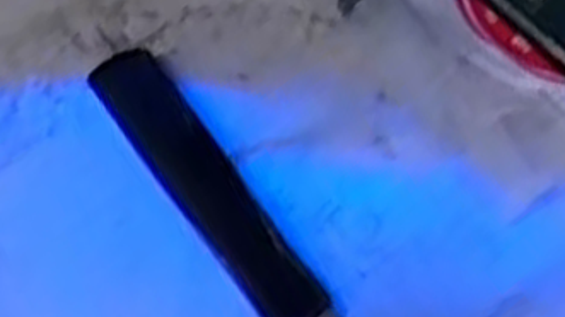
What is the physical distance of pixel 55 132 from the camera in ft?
1.65

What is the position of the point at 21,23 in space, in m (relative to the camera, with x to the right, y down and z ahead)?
(-0.108, -0.056, 0.527)

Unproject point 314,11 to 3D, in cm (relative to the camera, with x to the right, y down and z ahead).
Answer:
(1.3, -6.1, 53.1)

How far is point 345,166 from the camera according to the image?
49.5cm

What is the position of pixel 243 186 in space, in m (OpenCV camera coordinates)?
(-0.015, 0.011, 0.484)

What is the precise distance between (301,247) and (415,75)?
0.278ft

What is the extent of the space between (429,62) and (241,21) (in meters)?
0.08

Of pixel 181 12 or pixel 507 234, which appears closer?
pixel 507 234

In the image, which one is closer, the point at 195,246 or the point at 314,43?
the point at 195,246

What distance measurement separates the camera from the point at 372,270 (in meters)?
0.47

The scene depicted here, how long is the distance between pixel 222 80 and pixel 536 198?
0.13m

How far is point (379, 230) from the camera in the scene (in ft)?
1.58

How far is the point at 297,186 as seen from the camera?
0.49 m

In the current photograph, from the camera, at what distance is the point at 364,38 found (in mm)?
519

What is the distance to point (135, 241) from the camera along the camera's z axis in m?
0.48

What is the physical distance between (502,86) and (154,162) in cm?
14.0

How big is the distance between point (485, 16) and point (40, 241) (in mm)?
203

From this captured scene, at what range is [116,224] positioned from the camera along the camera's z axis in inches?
19.00

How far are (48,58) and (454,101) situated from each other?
164mm

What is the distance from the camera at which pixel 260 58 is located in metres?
0.52
